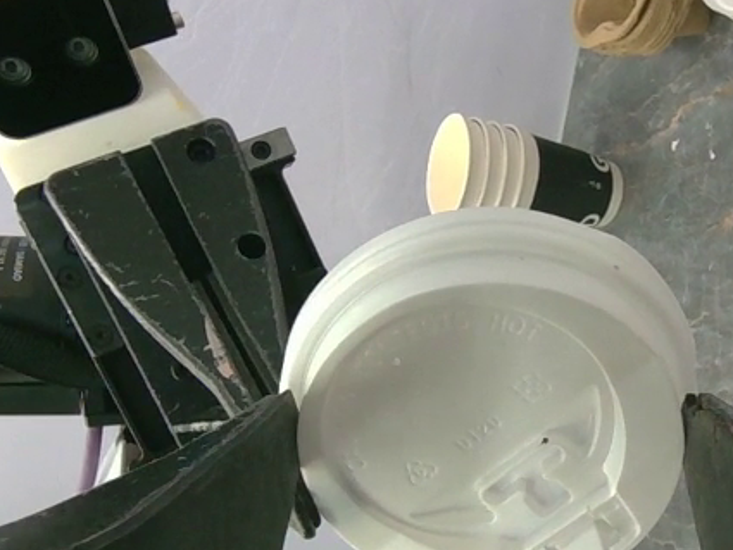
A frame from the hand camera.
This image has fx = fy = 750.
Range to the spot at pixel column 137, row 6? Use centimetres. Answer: around 22.9 centimetres
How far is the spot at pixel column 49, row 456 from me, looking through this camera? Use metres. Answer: around 0.773 metres
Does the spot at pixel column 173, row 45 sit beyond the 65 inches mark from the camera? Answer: no
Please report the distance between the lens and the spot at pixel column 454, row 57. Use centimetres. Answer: around 79.5 centimetres
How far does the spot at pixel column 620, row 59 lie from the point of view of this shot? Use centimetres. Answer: around 67.0 centimetres
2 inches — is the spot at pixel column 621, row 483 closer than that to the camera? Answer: no
